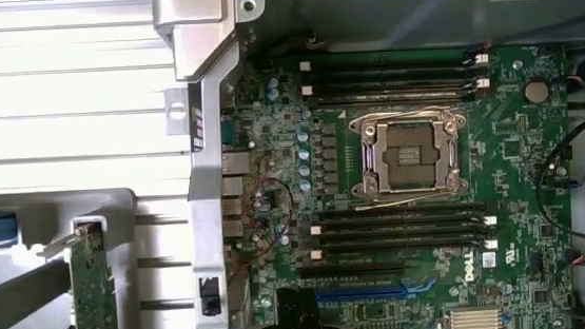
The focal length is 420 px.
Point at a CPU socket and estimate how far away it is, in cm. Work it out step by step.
Pixel: (408, 147)
Edge pixels: (361, 156), (457, 153)
Apparent size = √((457 − 361)² + (156 − 153)²) = 96 px
Physical size ≈ 8.3 cm
Depth = focal length × physical size / apparent size = 420 × 8.3 / 96 = 36.3 cm
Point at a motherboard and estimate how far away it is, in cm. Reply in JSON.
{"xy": [383, 170], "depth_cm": 35.0}
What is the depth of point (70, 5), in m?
0.373
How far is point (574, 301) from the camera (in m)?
0.360
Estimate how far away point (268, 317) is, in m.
0.361
